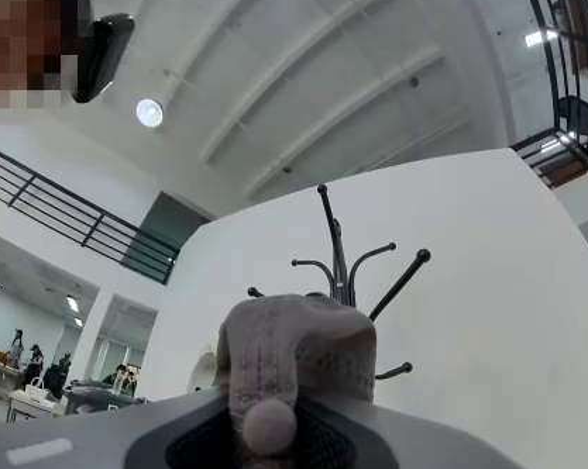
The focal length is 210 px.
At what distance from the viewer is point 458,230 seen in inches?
25.05

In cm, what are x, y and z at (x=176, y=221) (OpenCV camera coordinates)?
(-255.9, -36.0, 434.0)

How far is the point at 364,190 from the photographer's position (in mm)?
1088

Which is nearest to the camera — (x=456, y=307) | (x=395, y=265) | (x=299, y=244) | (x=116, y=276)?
(x=456, y=307)

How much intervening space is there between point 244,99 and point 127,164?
293.4 centimetres

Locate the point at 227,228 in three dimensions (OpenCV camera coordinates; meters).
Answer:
(-0.730, -0.077, 2.310)

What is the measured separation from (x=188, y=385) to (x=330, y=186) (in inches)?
64.72

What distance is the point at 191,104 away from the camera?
424.3 centimetres

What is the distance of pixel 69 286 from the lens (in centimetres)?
272.8

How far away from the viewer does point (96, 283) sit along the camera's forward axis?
238.3cm

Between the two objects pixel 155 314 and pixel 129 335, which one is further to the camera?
pixel 129 335

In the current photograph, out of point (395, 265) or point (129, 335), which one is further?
point (129, 335)

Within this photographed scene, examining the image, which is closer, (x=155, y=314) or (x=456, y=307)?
(x=456, y=307)

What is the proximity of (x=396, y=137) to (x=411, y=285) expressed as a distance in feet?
15.678

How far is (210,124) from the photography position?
461.7cm

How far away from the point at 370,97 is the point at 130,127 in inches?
213.40

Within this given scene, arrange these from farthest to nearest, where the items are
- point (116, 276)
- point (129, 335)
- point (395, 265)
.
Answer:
point (129, 335)
point (116, 276)
point (395, 265)

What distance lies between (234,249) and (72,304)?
435.7 centimetres

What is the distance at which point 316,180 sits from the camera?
549.3cm

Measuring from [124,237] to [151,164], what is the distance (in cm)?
215.9

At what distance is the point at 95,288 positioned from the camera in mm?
2415

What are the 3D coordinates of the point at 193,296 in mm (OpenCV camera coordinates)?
(-1028, 614, 1966)

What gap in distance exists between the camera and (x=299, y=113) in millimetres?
4508
